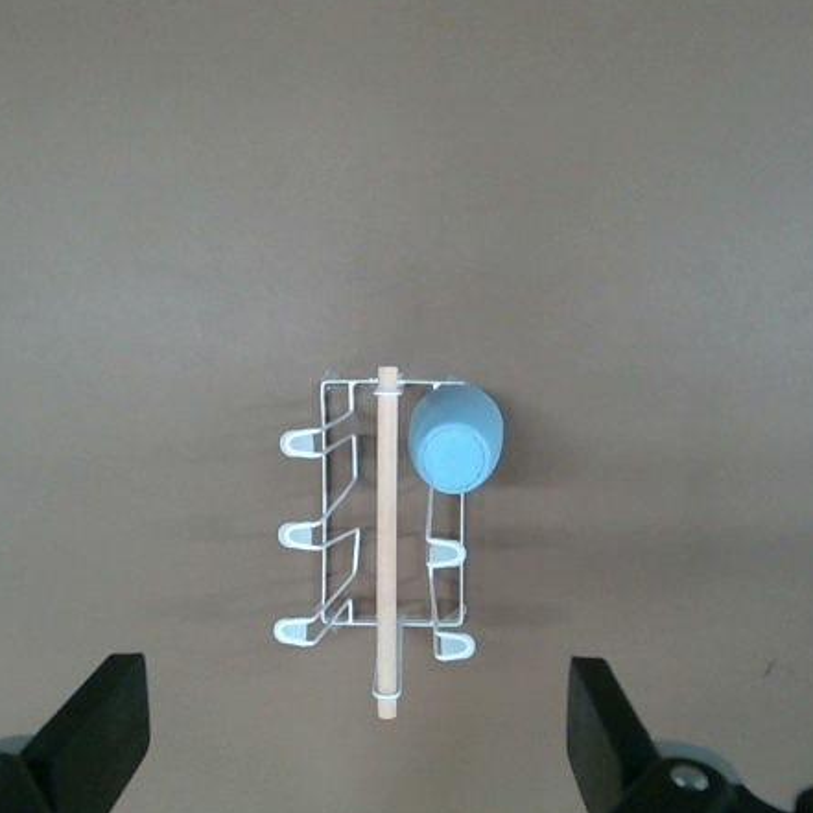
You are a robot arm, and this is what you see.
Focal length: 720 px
Still short of the light-blue cup after the jaws advance 51 cm straight ahead? Return JSON.
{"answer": false}

how far to strafe and how far to raise or lower to aim at the light-blue cup
Measure in centimeters. Return JSON. Positive means right and down.
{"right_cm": 4.8, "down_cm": -3.5}

